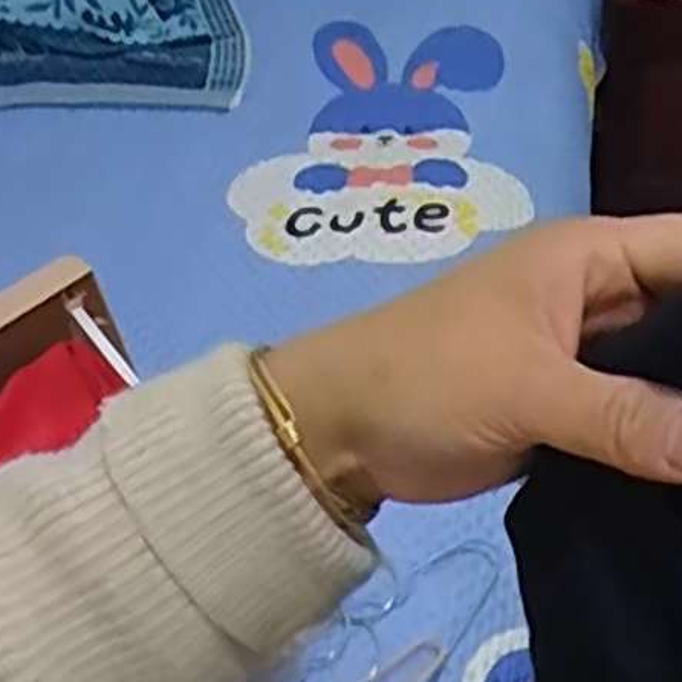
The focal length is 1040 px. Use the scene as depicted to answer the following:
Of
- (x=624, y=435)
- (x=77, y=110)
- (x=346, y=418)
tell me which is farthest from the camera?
(x=77, y=110)

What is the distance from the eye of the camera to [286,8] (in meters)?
0.979

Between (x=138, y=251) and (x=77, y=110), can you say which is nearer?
(x=77, y=110)

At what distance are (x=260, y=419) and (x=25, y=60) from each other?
2.570 feet

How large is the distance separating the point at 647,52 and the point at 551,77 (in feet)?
0.706

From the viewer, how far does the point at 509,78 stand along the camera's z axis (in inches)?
36.64

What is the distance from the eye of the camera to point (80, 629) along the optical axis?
289 millimetres

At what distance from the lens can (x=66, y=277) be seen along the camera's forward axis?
2.071ft

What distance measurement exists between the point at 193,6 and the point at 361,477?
2.636 ft

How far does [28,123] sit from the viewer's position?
37.89 inches

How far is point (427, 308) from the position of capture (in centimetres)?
27.2

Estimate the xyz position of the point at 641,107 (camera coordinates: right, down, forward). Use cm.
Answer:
(33.6, -26.1, 114.3)

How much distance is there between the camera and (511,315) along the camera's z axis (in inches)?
10.20

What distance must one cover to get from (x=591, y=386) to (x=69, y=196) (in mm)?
873

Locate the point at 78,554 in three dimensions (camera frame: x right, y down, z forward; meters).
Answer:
(-0.072, 0.059, 0.289)

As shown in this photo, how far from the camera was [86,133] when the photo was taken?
98.2 centimetres

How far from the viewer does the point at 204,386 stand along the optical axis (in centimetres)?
28.8

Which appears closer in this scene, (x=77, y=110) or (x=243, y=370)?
(x=243, y=370)

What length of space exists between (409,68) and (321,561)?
0.738 meters

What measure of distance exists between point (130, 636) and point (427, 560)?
1.281ft

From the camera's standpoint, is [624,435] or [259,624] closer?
[624,435]

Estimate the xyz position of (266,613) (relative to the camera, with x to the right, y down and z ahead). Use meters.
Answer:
(-0.021, 0.076, 0.293)

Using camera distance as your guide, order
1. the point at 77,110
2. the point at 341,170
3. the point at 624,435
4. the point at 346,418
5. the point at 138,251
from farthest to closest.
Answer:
1. the point at 138,251
2. the point at 77,110
3. the point at 341,170
4. the point at 346,418
5. the point at 624,435
